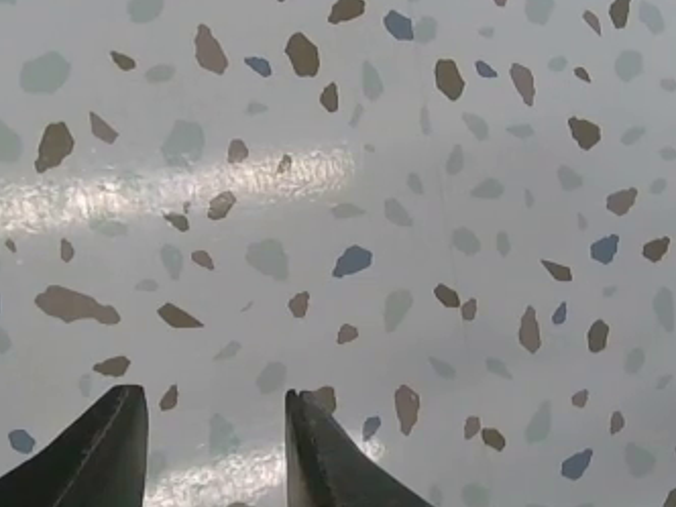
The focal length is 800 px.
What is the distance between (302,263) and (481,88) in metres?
0.12

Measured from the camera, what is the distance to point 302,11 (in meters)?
0.34

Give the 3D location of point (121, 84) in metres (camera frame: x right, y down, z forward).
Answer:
(-0.083, -0.065, 0.300)

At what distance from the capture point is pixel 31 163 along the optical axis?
28.2 cm

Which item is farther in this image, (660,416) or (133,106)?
(660,416)

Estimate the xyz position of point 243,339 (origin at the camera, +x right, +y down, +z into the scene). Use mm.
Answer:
(-38, 34, 312)

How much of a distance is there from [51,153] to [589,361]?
10.19 inches

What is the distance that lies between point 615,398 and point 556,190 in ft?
0.34

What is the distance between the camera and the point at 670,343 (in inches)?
16.00

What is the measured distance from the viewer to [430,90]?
0.36 m

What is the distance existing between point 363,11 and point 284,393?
16.7 cm

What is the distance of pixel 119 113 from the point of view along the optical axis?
0.30 m

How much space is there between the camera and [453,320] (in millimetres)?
354

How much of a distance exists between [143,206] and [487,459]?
18.6cm

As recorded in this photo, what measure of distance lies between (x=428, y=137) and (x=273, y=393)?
0.13m

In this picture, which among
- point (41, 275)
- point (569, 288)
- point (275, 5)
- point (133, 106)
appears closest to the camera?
point (41, 275)

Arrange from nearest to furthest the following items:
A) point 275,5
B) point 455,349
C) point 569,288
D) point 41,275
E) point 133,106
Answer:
point 41,275 → point 133,106 → point 275,5 → point 455,349 → point 569,288

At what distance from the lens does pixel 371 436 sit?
1.089ft

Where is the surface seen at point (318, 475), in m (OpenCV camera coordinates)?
(-0.003, 0.028, 0.100)

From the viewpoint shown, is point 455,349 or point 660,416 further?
point 660,416

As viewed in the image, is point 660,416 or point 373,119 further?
point 660,416

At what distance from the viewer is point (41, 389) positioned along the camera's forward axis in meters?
0.28

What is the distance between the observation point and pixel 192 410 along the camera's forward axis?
0.30 metres
